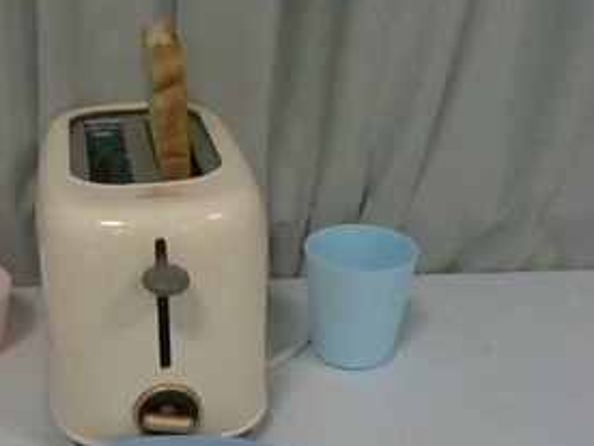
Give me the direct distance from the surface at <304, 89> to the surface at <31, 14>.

about 204 millimetres

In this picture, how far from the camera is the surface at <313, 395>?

about 581 millimetres

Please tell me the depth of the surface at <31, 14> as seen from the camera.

about 592 millimetres

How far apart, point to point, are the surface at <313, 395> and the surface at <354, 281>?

about 82 millimetres

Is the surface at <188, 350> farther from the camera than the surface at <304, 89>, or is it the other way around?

the surface at <304, 89>

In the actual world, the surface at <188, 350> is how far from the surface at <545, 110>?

about 366 millimetres

